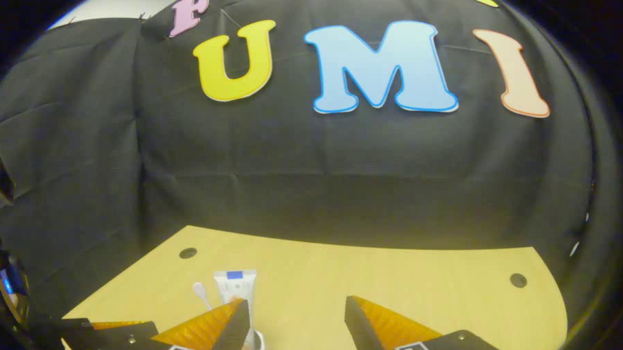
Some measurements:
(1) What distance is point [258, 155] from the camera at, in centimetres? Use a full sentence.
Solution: From the viewpoint of this photo, point [258, 155] is 62.4 cm away.
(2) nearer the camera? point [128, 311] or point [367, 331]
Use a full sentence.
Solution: Of point [128, 311] and point [367, 331], the shallower in depth is point [367, 331].
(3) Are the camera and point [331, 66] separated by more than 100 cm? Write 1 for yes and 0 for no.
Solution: 0
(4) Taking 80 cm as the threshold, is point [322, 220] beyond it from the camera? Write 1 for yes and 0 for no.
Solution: 0
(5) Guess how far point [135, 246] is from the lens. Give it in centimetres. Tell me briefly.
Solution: The photo places point [135, 246] at a depth of 67.6 cm.
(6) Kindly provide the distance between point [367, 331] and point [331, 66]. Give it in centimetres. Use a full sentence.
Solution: The direct distance between point [367, 331] and point [331, 66] works out to 58.9 cm.
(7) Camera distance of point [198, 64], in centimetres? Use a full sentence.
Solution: In this image, the depth of point [198, 64] is roughly 61.4 cm.
